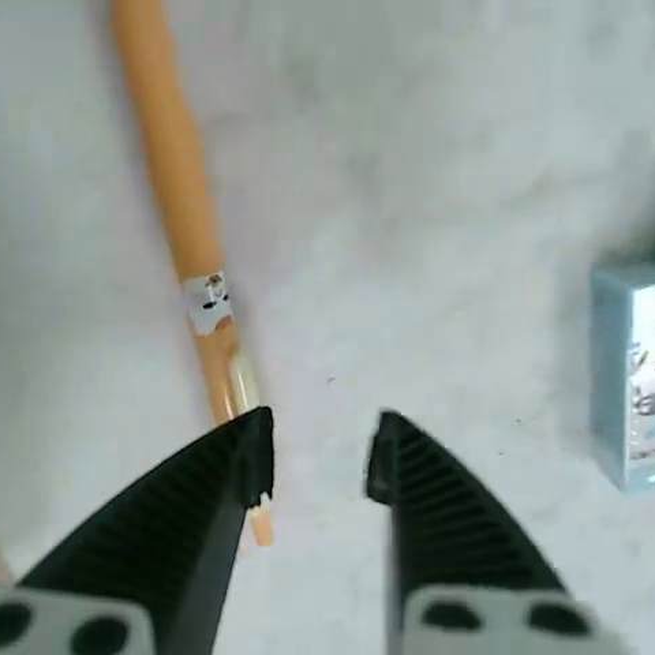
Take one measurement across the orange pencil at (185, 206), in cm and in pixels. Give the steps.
Actual size ≈ 1.1 cm
Endpoints: (161, 213), (210, 201)
Apparent size = √((210 − 161)² + (213 − 201)²) = 50 px
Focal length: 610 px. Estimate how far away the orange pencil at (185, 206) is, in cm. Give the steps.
Depth = focal length × actual size ÷ apparent size = 610 × 1.1 ÷ 50 = 13.4 cm
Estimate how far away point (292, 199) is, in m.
0.14
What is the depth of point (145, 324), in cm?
14.8
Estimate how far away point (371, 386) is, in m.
0.16
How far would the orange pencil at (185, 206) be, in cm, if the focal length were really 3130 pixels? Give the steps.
Depth = focal length × actual size ÷ apparent size = 3130 × 1.1 ÷ 50 = 68.9 cm
